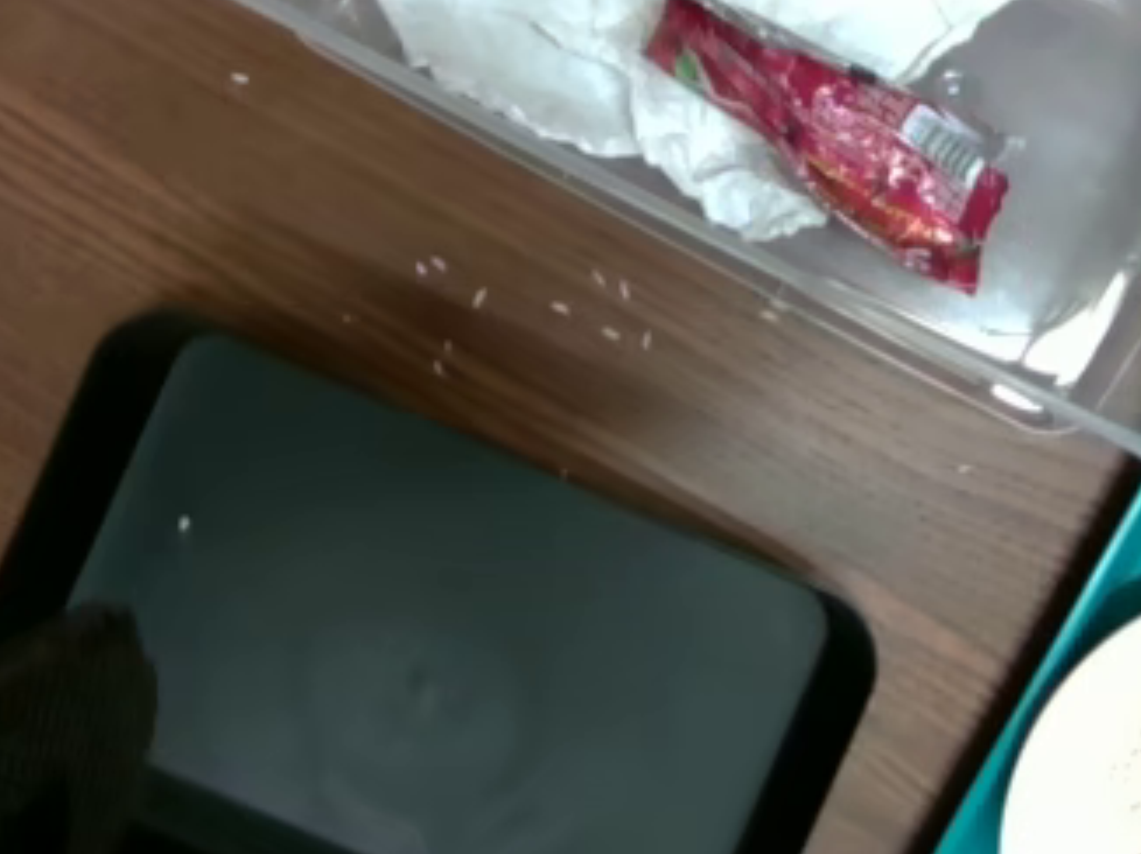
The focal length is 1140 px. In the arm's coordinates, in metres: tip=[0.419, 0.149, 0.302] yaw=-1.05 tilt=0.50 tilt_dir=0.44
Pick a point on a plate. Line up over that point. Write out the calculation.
Plate: at (1065, 824)
Spot straight below the gripper: (660, 397)
Offset right in the image: about 0.142 m
Offset up in the image: about -0.146 m
Image right, in the arm's axes = (cos(yaw), sin(yaw)) = (cos(-1.05), sin(-1.05)) = (0.498, -0.867)
Image up, in the arm's axes = (-sin(yaw), cos(yaw)) = (0.867, 0.498)
Move = offset right * image right + offset up * image up = 0.142 * (0.498, -0.867) + (-0.146) * (0.867, 0.498) = (-0.056, -0.196) m
Goal = tip + move = (0.419, 0.149) + (-0.056, -0.196) = (0.363, -0.047) m
Length of the move = sqrt((-0.056)^2 + (-0.196)^2) = 0.204 m
Lined up already (within 0.02 m)? 0.204 >= 0.02, so no
